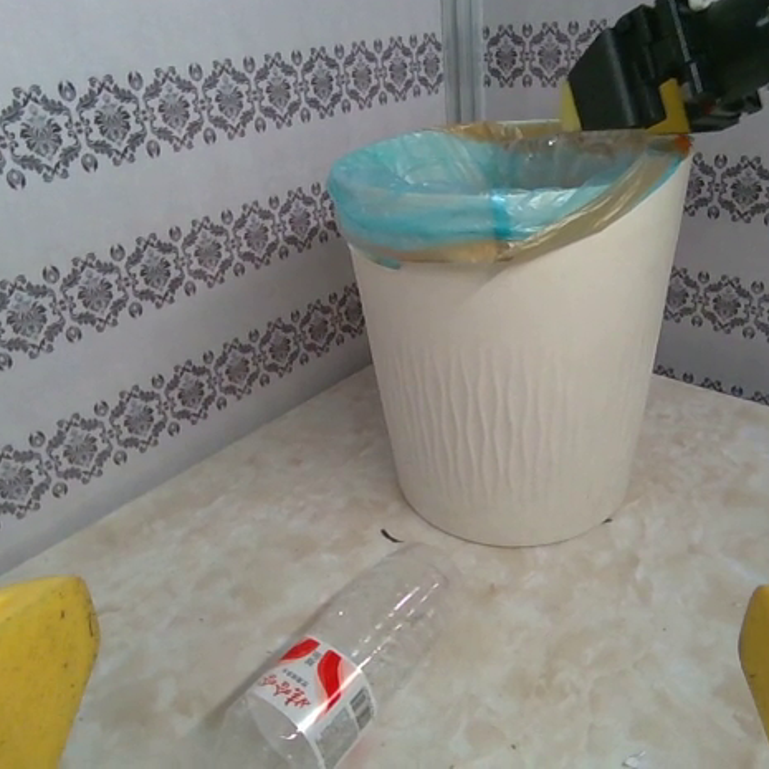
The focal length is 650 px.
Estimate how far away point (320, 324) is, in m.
0.79
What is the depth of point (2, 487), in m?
0.55
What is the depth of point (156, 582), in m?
0.54
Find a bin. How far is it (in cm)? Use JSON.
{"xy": [513, 364], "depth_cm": 44.0}
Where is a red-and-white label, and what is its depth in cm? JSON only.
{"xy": [315, 685], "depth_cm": 37.4}
